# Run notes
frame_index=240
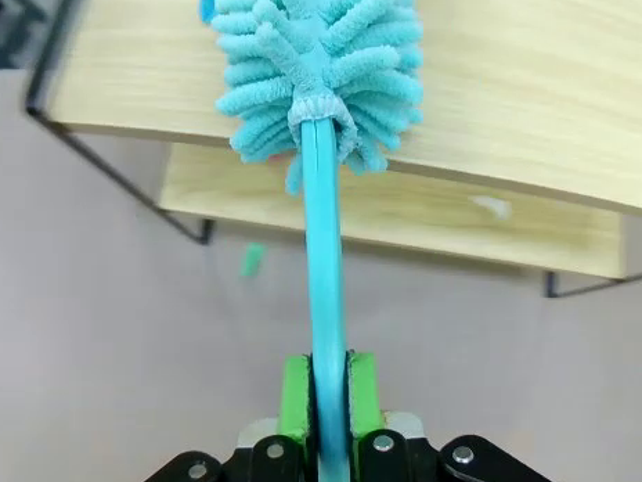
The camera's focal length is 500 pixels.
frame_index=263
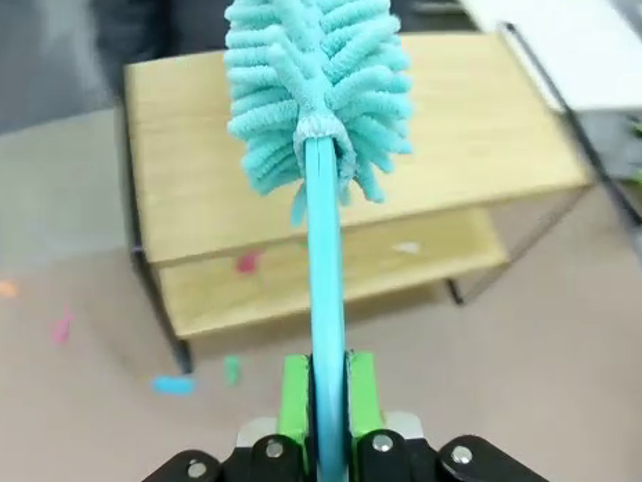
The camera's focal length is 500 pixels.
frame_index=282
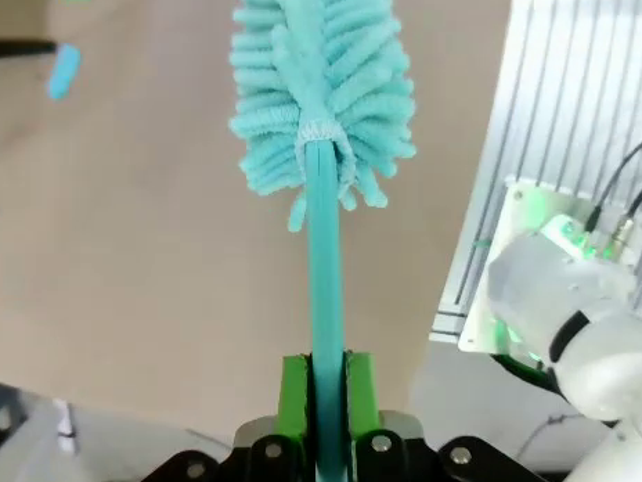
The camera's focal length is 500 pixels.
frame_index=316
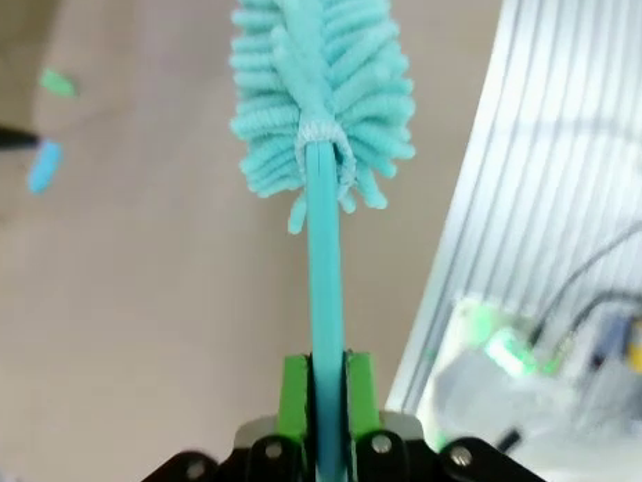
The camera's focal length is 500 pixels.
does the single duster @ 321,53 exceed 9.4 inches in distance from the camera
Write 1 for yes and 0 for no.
0

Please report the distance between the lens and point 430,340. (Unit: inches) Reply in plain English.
Around 25.0 inches.

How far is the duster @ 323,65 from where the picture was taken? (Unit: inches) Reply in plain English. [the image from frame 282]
6.3 inches or so.

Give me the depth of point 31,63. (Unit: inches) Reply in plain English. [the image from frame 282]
Estimated at 15.3 inches.

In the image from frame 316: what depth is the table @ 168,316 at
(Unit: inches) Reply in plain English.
About 18.2 inches from the camera.

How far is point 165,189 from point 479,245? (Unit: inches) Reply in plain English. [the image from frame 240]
Just about 10.1 inches.

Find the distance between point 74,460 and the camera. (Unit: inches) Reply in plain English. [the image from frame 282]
Roughly 67.4 inches.

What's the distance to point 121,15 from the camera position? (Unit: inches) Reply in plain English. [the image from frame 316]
It's 15.8 inches away.

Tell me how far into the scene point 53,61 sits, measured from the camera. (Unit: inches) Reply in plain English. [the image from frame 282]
Point 53,61 sits about 15.4 inches away.

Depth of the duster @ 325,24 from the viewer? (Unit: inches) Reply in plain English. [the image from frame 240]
I'd estimate 6.2 inches.

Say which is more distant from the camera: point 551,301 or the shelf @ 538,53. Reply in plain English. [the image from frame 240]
Point 551,301 is further.

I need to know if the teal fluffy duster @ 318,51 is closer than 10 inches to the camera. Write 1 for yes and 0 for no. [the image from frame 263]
1

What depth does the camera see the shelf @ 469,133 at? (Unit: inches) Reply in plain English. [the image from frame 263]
16.7 inches, roughly.

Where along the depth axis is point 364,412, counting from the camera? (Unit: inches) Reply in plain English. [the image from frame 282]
It's roughly 4.7 inches from the lens.

